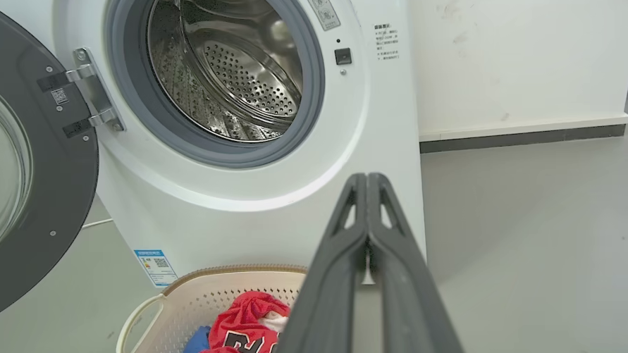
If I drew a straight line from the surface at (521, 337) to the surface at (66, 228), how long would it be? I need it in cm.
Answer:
77.0 centimeters
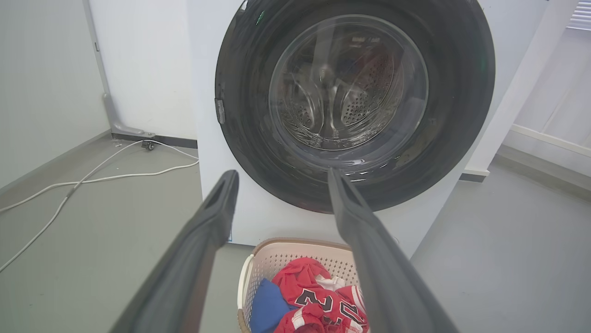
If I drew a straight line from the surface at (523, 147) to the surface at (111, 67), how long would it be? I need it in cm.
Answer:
244.2 centimeters
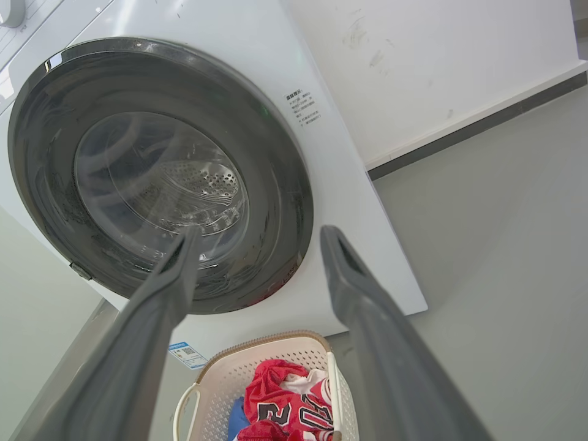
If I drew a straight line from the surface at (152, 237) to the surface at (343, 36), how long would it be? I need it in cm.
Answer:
76.0 centimeters
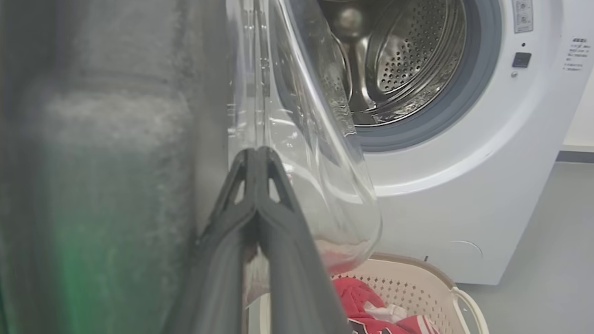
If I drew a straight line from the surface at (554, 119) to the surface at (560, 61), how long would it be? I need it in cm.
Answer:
9.3 centimeters
